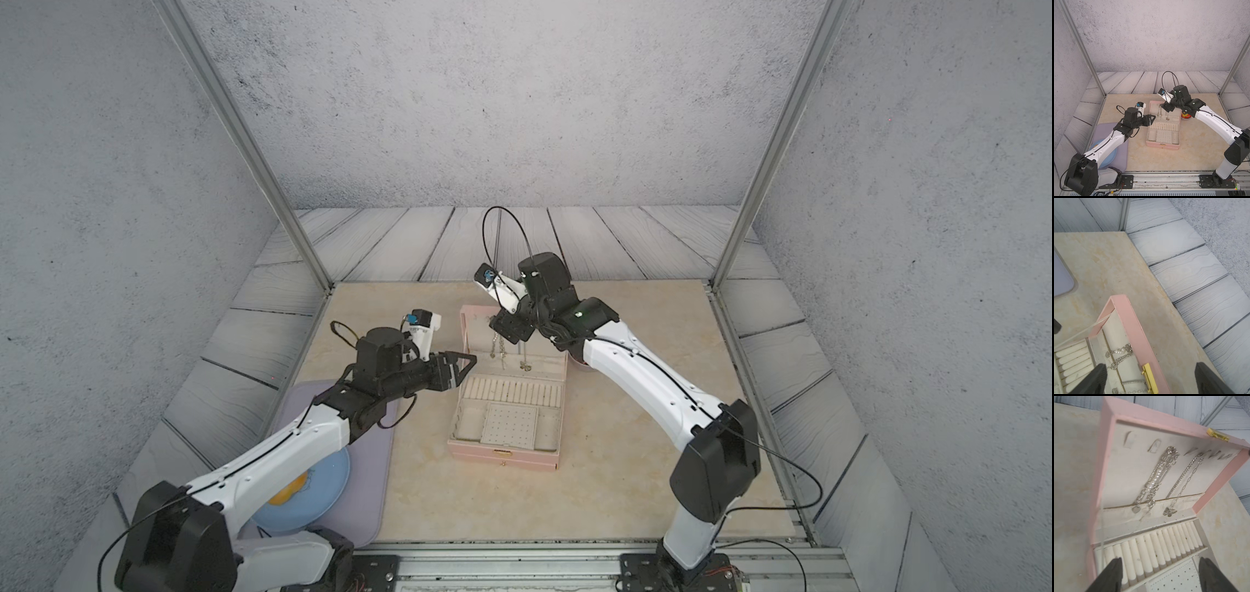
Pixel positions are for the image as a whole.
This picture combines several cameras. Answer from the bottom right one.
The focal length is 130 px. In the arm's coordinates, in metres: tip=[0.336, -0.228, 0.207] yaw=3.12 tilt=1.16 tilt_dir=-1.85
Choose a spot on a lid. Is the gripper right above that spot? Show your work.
Lid: at (1106, 443)
Spot straight below the gripper: (1100, 575)
Gap right in the picture ≈ -0.053 m, ignoring height (the point only appears right of the landing spot because of the viewpoint)
Gap up in the picture ≈ 0.058 m
Picture right, in the arm's axes = (cos(yaw), sin(yaw)) = (cos(3.12), sin(3.12)) = (-1.000, 0.022)
Picture up, in the arm's axes = (-sin(yaw), cos(yaw)) = (-0.022, -1.000)
Move = gap right × picture right + gap up × picture up = -0.053 × (-1.000, 0.022) + 0.058 × (-0.022, -1.000) = (0.052, -0.059) m
Goal = tip + move = (0.336, -0.228) + (0.052, -0.059) = (0.388, -0.287) m
Distance to move = √(0.052² + (-0.059)²) = 0.079 m
Lined up (within 0.02 m)? 0.079 ≥ 0.02, so no
